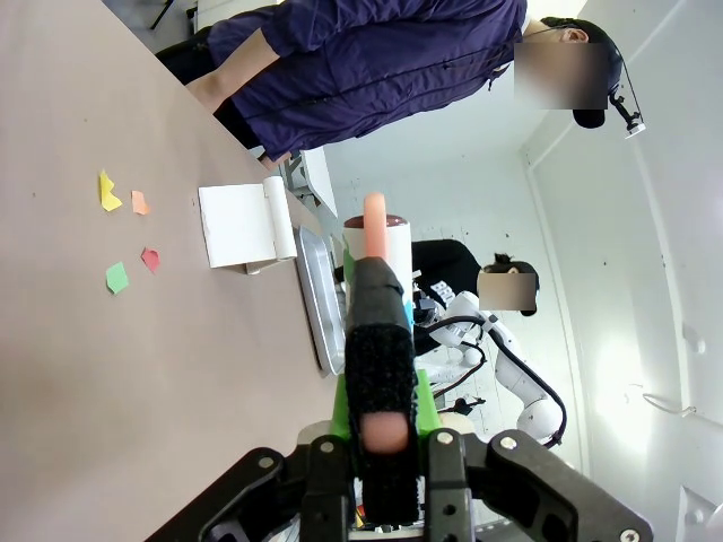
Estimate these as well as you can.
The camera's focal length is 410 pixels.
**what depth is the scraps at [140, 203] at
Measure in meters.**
The camera is 0.331 meters from the scraps at [140, 203].

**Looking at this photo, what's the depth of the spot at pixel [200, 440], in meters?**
The spot at pixel [200, 440] sits about 0.350 meters away.

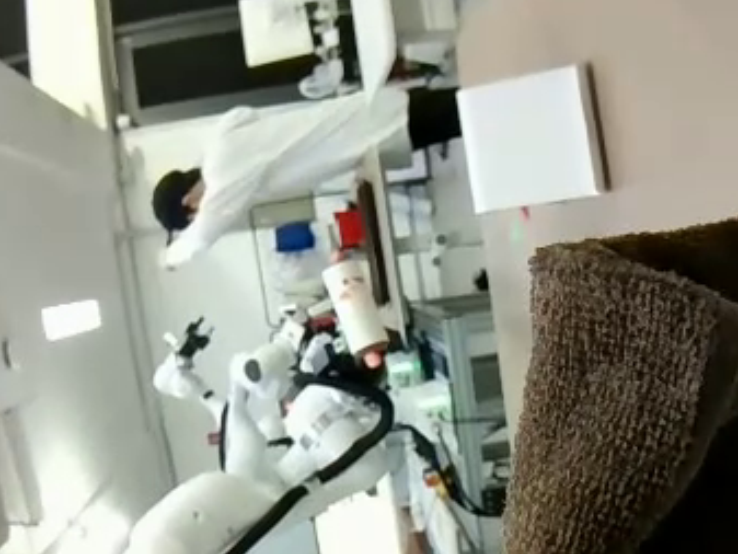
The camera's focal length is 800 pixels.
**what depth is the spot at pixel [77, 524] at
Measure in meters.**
The camera is 3.888 meters from the spot at pixel [77, 524].

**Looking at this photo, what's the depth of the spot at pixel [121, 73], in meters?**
The spot at pixel [121, 73] sits about 5.924 meters away.

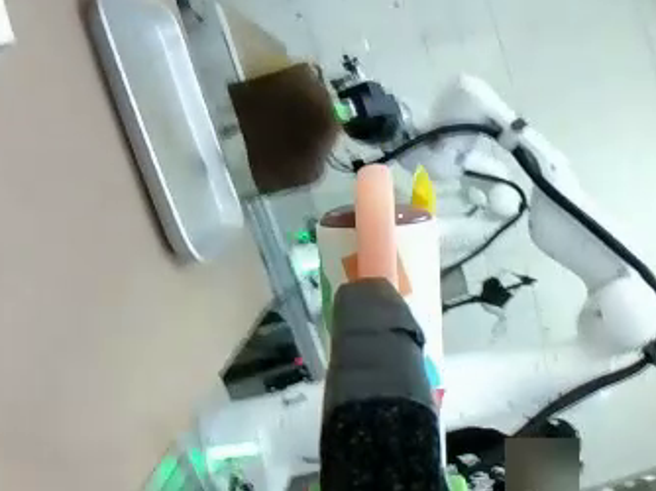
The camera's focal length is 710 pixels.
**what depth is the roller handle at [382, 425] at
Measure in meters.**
The camera is 0.103 meters from the roller handle at [382, 425].

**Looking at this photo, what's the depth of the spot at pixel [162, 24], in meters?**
The spot at pixel [162, 24] sits about 1.016 meters away.

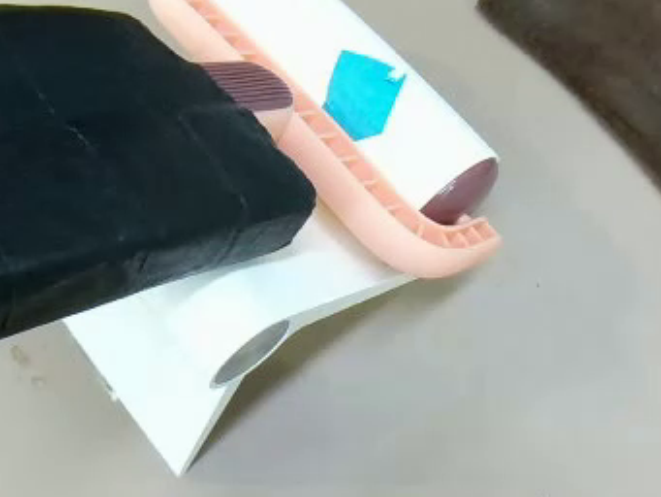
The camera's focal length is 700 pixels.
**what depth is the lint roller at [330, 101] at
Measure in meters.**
The camera is 0.192 meters from the lint roller at [330, 101].

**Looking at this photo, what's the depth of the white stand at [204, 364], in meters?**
The white stand at [204, 364] sits about 0.154 meters away.

